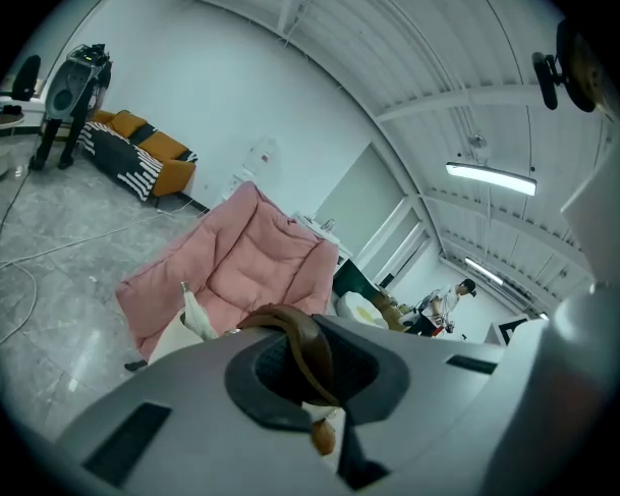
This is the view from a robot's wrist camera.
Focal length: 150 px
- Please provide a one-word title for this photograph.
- Indoors
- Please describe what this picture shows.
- A fisheye view from a gripper shows a bright room with a cushioned pink chair, an orange sofa with a patterned throw, a tiled floor, and a person in a cap in the background.
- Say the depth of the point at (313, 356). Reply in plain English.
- In camera coordinates, the point at (313, 356) has a depth of 0.08 m.
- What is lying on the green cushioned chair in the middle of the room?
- The cushioned chair is pink, not green.
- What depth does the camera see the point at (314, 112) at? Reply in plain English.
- The depth of the point at (314, 112) is 1.69 m.
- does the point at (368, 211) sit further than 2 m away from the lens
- yes
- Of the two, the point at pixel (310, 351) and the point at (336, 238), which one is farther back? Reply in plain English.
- Of the pair the point at pixel (310, 351) and the point at (336, 238), the one farther out is the point at (336, 238).
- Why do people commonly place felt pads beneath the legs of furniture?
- Felt pads help to prevent the furniture from scratching the floor when it is moved.
